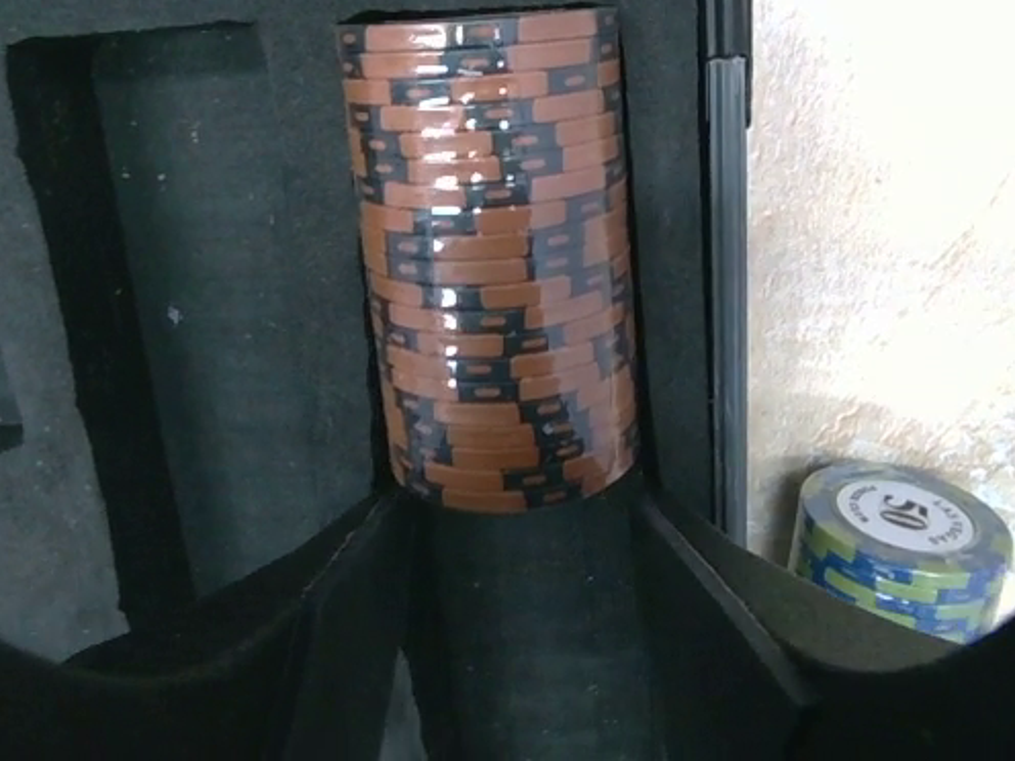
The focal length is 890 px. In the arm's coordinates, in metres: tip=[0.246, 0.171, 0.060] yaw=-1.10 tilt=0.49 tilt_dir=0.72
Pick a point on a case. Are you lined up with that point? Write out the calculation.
Case: pixel (7, 295)
Going straight down, the gripper lands at: (517, 500)
Gap right in the image: about -0.083 m
Gap up in the image: about 0.032 m
Image right, in the arm's axes = (cos(yaw), sin(yaw)) = (cos(-1.10), sin(-1.10)) = (0.454, -0.891)
Image up, in the arm's axes = (-sin(yaw), cos(yaw)) = (0.891, 0.454)
Move = gap right * image right + gap up * image up = -0.083 * (0.454, -0.891) + 0.032 * (0.891, 0.454) = (-0.009, 0.088) m
New position = tip + move = (0.246, 0.171) + (-0.009, 0.088) = (0.237, 0.259) m
Length of the move = sqrt((-0.009)^2 + 0.088^2) = 0.088 m
Lined up (within 0.02 m)? 0.088 >= 0.02, so no
